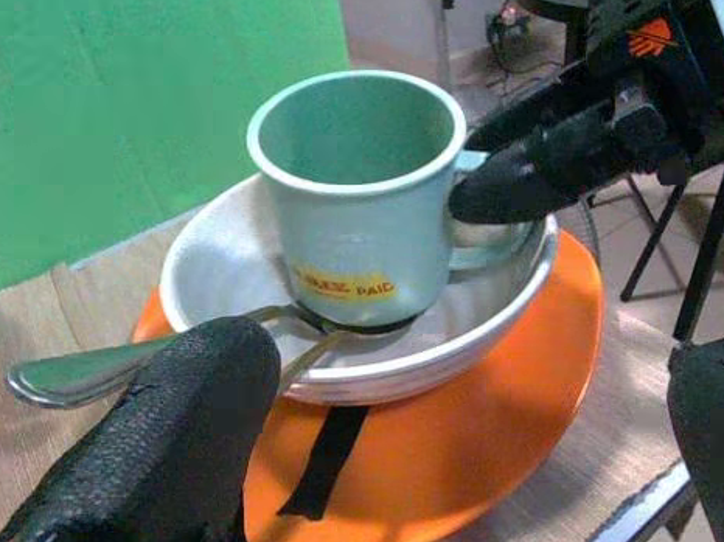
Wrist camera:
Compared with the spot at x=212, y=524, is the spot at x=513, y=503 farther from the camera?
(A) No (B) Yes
B
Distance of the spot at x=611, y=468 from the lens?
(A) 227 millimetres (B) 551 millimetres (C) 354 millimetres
A
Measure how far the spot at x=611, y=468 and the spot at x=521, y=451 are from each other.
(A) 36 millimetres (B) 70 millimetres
A
